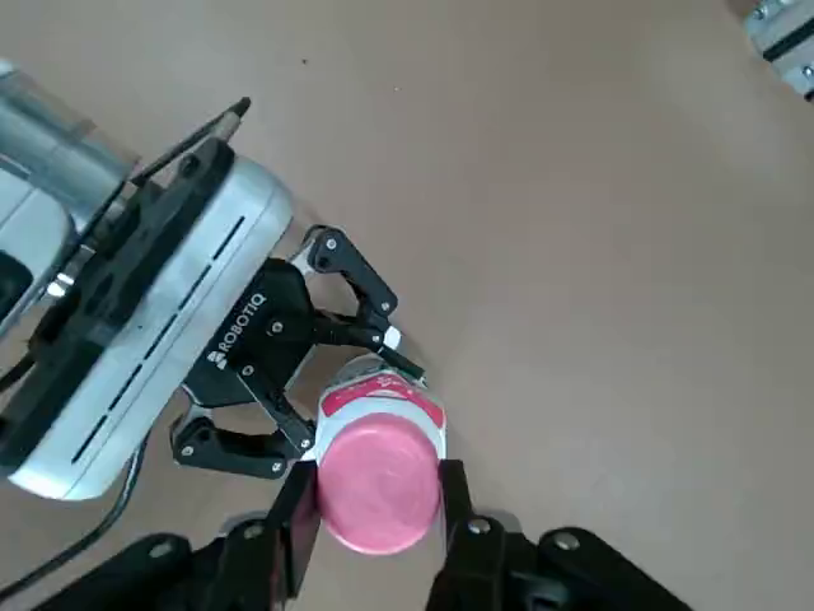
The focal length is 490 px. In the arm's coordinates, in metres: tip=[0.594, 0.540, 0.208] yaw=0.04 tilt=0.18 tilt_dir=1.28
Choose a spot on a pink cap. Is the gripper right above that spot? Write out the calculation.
Pink cap: pixel (379, 493)
Spot straight below the gripper: (381, 480)
Offset right in the image ≈ -0.001 m
Offset up in the image ≈ 0.000 m
Image right, in the arm's axes = (cos(yaw), sin(yaw)) = (cos(0.04), sin(0.04)) = (0.999, 0.040)
Image up, in the arm's axes = (-sin(yaw), cos(yaw)) = (-0.040, 0.999)
Move = offset right × image right + offset up × image up = -0.001 × (0.999, 0.040) + 0.000 × (-0.040, 0.999) = (-0.001, 0.000) m
Target = tip + move = (0.594, 0.540) + (-0.001, 0.000) = (0.593, 0.540) m
Length of the move = √((-0.001)² + 0.000²) = 0.001 m
Lined up (within 0.02 m)? 0.001 < 0.02, so yes
